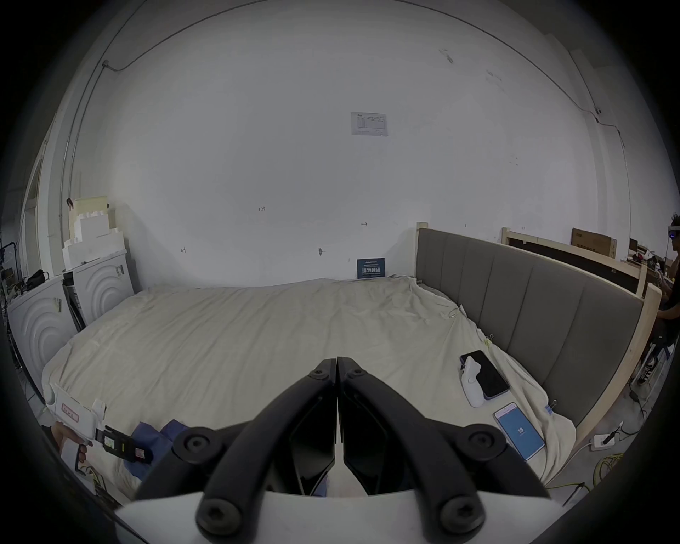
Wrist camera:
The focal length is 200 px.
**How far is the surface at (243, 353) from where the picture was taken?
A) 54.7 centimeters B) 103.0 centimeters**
A

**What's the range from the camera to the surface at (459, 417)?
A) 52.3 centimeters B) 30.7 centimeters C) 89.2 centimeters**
B

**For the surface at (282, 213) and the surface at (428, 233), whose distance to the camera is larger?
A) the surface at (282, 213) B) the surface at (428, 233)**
A

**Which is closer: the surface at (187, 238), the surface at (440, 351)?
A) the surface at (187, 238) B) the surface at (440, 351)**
B

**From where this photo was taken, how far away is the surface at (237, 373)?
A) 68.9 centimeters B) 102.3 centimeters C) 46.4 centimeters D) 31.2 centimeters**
C

